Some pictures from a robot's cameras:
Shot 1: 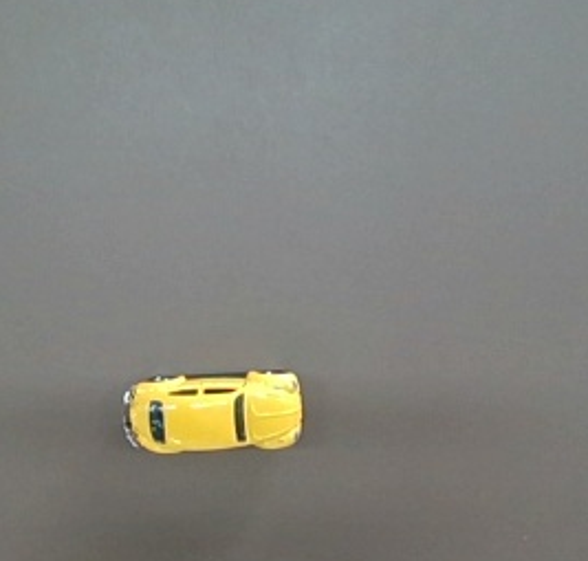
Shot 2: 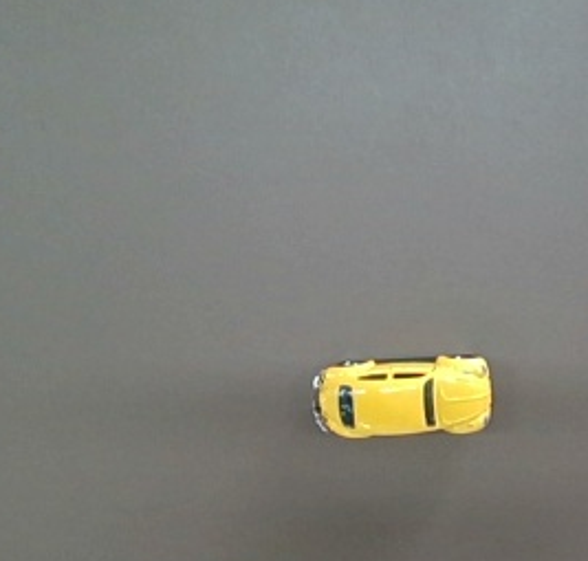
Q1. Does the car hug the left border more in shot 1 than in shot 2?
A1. yes

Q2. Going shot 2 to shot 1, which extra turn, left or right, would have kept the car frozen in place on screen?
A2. left

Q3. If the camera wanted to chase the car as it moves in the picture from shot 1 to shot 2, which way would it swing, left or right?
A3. right

